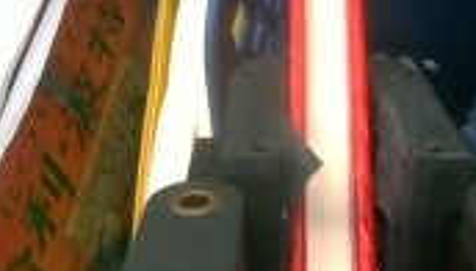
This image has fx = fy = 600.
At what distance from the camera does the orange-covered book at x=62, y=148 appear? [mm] 186 millimeters
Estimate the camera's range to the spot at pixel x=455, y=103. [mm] 285 millimeters
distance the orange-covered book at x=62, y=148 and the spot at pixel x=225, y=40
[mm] 78 millimeters
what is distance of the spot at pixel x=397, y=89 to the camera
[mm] 94 millimeters
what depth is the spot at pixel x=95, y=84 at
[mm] 203 millimeters
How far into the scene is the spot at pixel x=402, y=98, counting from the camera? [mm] 91 millimeters
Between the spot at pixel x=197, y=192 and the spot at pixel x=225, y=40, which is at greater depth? the spot at pixel x=225, y=40
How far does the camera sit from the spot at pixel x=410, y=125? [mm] 84 millimeters
